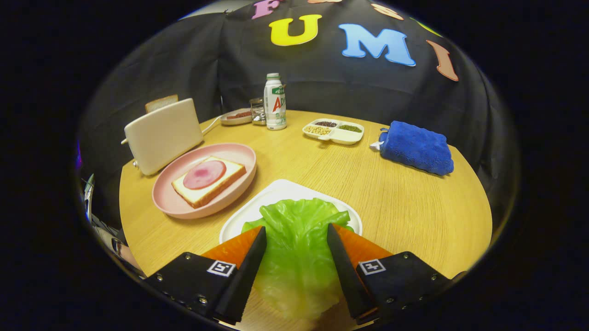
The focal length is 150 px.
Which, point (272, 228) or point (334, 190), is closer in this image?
point (272, 228)

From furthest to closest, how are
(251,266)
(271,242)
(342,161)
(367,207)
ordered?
(342,161), (367,207), (271,242), (251,266)

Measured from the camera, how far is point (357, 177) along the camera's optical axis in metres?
0.272

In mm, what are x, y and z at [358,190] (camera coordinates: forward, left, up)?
(242, -100, -37)

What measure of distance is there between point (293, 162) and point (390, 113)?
583 mm

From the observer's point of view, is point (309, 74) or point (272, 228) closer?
point (272, 228)

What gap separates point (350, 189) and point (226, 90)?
102.6cm

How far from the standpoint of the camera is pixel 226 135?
1.594ft

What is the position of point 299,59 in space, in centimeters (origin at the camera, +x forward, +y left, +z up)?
(64.6, -0.2, 76.1)

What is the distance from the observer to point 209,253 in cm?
7.7

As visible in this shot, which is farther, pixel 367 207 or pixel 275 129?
pixel 275 129

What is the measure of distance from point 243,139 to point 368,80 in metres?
0.653

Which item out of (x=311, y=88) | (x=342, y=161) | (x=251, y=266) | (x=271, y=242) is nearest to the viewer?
(x=251, y=266)

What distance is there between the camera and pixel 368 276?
0.051 m

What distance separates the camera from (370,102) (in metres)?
0.595

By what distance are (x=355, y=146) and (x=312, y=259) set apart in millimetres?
337

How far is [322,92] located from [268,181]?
670mm

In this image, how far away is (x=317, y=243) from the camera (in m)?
0.130

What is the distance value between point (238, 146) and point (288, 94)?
643 mm

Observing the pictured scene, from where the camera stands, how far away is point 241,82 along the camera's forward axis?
33.58 inches

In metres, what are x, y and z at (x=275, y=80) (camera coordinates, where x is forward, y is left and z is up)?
(0.394, 0.077, 0.333)

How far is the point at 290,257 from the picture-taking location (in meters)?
0.120

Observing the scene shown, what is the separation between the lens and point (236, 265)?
71mm
